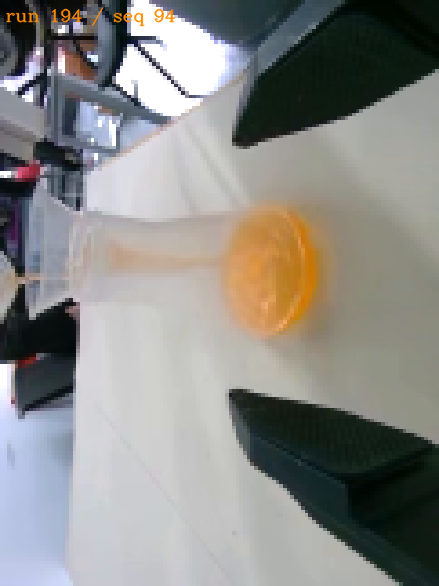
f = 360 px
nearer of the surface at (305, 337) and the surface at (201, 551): the surface at (305, 337)
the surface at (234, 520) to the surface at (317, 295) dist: 18.0 cm
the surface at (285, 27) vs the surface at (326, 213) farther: the surface at (326, 213)
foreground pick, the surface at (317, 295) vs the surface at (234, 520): the surface at (317, 295)
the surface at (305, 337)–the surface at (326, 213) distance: 6.8 cm
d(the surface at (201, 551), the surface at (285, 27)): 35.1 cm
